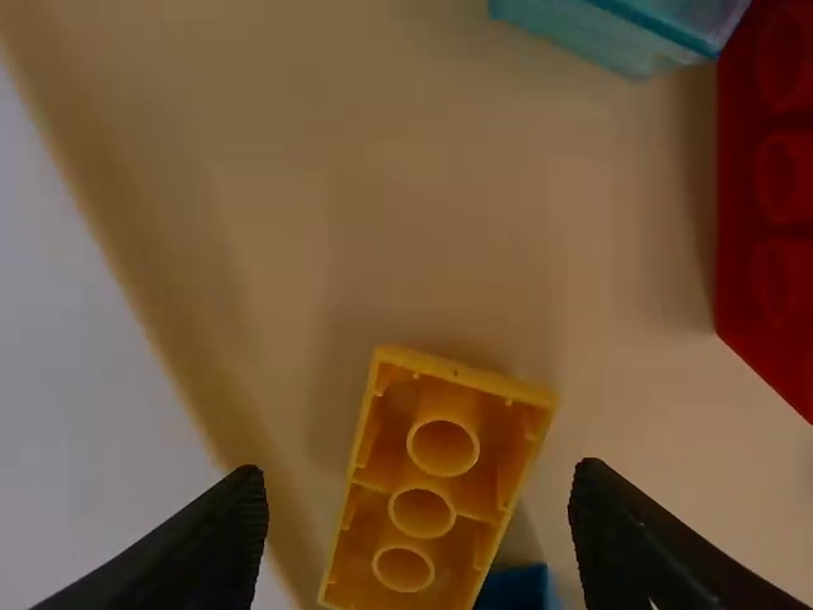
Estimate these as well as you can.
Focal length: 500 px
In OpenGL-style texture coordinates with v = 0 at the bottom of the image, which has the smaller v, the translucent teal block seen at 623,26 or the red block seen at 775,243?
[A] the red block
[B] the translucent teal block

[A] the red block

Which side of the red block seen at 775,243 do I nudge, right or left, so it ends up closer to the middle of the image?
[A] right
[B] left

[A] right

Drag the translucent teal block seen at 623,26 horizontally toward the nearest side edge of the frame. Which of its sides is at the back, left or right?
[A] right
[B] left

[B] left

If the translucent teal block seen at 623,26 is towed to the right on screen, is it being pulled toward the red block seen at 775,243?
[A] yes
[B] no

[A] yes

